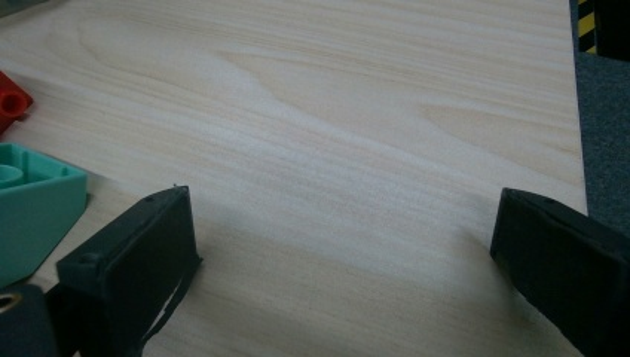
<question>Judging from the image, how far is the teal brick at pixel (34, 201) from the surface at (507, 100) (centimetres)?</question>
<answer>16.1 cm.</answer>
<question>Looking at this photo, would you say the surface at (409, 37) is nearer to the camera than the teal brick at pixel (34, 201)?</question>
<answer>No.</answer>
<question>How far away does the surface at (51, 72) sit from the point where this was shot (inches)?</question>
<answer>5.3 in.</answer>
